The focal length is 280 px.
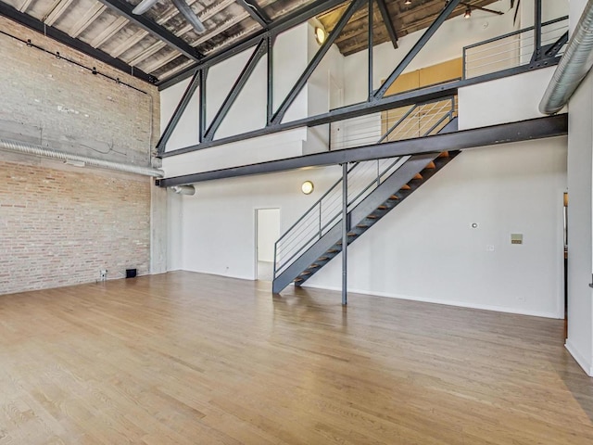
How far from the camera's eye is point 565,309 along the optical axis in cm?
442

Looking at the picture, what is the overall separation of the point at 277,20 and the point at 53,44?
5318 millimetres

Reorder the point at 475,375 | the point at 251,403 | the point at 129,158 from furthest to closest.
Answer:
1. the point at 129,158
2. the point at 475,375
3. the point at 251,403

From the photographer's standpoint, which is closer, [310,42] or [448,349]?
[448,349]

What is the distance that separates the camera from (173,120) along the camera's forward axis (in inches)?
324

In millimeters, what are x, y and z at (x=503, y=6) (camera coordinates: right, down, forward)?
(4215, -4403, 5723)

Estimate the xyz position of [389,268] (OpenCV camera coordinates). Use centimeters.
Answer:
(188, 93, 568)

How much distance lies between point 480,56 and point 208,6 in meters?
5.71

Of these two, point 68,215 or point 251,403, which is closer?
point 251,403

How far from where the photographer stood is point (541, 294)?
4.41 m

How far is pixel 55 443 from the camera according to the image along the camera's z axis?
1875mm

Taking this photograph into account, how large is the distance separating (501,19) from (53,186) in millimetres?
10411

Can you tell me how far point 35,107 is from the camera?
20.6 feet

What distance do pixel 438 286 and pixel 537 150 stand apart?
2.70 metres

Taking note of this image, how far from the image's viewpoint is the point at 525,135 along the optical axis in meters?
3.49

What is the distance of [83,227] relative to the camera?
6996mm

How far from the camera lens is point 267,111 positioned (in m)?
6.10

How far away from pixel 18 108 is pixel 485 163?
9408 mm

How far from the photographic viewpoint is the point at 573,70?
2.68 m

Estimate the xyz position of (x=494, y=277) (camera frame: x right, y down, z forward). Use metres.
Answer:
(3.33, 0.93, 4.73)

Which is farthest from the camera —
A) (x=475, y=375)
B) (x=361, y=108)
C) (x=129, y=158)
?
(x=129, y=158)

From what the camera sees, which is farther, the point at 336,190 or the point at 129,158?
the point at 129,158

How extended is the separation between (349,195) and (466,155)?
226 centimetres
